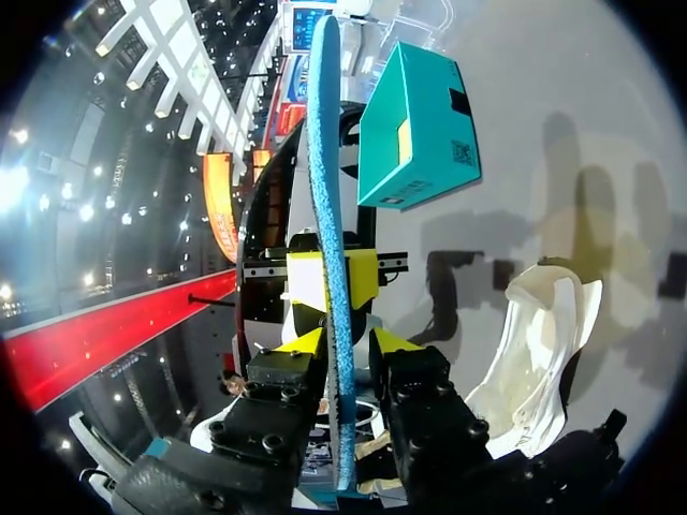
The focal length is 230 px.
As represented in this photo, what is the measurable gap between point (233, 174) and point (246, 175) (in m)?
0.410

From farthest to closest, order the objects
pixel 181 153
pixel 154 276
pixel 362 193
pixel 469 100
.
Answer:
pixel 181 153, pixel 154 276, pixel 362 193, pixel 469 100

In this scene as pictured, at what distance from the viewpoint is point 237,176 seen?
5749mm

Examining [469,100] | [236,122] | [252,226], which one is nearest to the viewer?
[469,100]

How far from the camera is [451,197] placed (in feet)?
1.412

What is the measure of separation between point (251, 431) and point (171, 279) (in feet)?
21.446

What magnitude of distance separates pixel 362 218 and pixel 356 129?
1.197 metres

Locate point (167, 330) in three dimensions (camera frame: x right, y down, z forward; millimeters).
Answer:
(-4781, 2213, 4321)

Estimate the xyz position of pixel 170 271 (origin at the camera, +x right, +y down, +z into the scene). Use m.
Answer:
(-4.652, 0.639, 4.586)

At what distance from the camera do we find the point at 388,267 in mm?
183

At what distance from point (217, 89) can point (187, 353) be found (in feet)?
25.961

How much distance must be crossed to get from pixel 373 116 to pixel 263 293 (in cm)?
241.6

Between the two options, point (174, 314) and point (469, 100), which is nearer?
point (469, 100)

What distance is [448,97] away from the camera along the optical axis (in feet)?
1.070

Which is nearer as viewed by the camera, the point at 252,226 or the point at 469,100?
the point at 469,100

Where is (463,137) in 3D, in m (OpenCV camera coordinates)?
(0.199, -0.191, 0.327)

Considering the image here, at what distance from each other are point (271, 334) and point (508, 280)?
2747mm

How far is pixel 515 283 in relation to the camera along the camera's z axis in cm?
15.2

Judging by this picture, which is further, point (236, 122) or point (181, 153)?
point (236, 122)

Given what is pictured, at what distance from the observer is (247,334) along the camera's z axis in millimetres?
2494

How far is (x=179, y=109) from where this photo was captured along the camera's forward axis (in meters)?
3.960

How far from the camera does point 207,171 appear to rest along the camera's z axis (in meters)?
5.401

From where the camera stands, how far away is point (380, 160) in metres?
0.682
